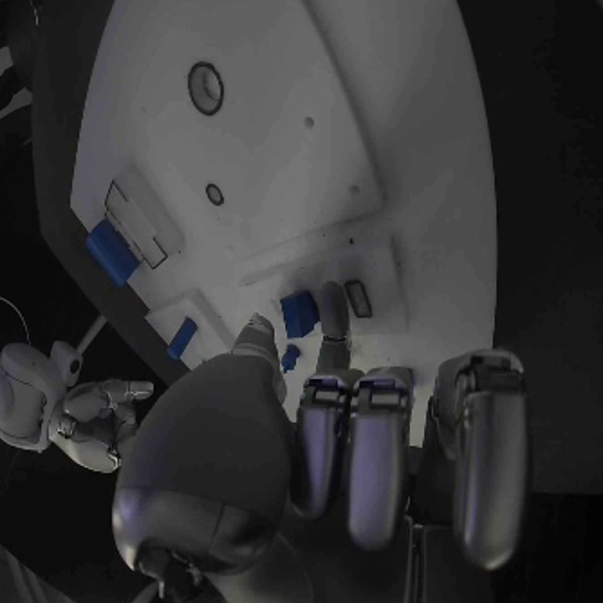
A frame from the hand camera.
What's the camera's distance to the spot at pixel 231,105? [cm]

9.9 centimetres

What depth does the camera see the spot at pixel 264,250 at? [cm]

14.7 centimetres

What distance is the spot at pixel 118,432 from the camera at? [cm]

23.7 centimetres

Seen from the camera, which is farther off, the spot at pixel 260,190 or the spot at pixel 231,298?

the spot at pixel 231,298

